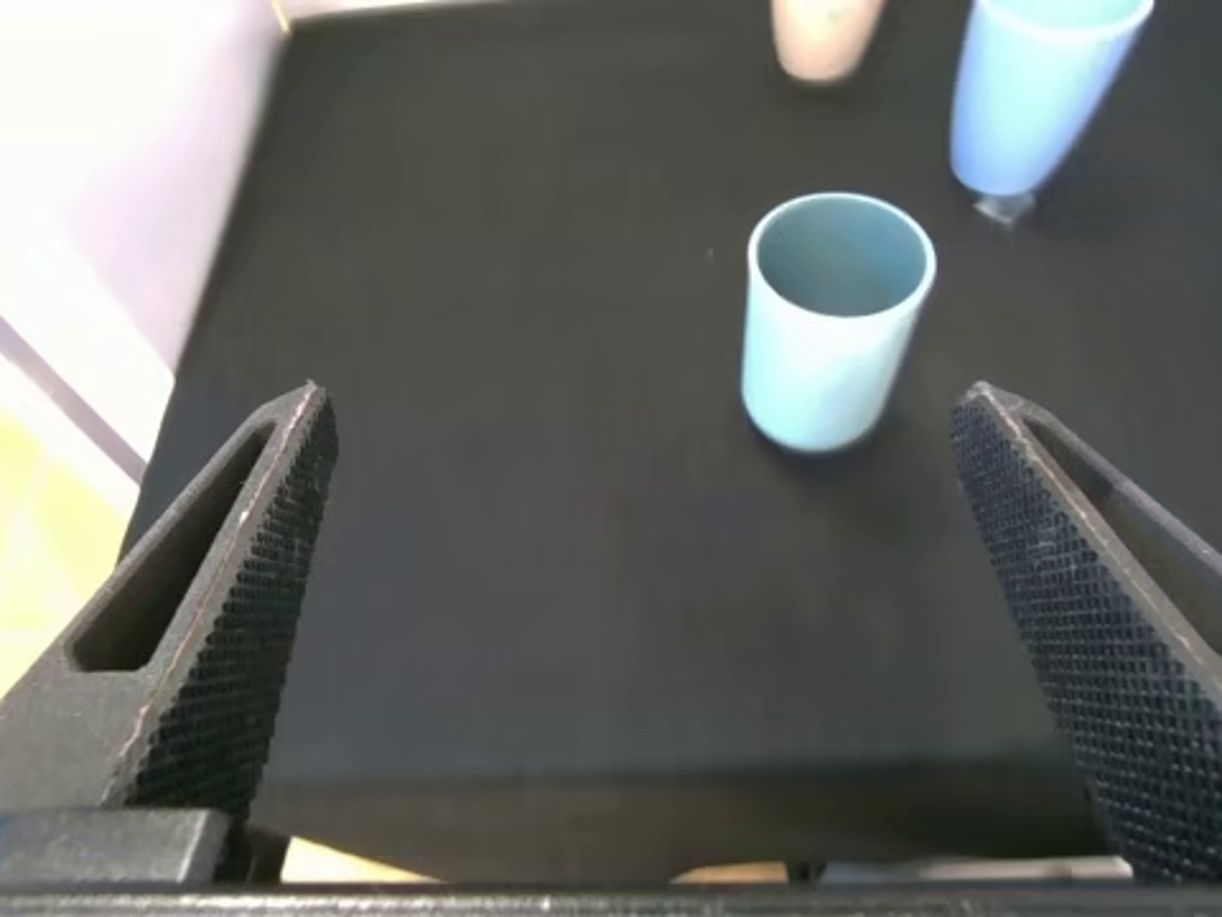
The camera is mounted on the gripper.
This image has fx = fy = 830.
Operator: I need the width of the teal-green cup at x=833, y=322. (Unit: cm)
Robot: approx. 6.5 centimeters
Operator: Figure out whether the light blue cup at x=1034, y=95 or the teal-green cup at x=833, y=322 is nearer the camera.
Robot: the teal-green cup
Operator: wondering how long the teal-green cup at x=833, y=322 is
(Unit: cm)
Robot: approx. 11.4 centimeters
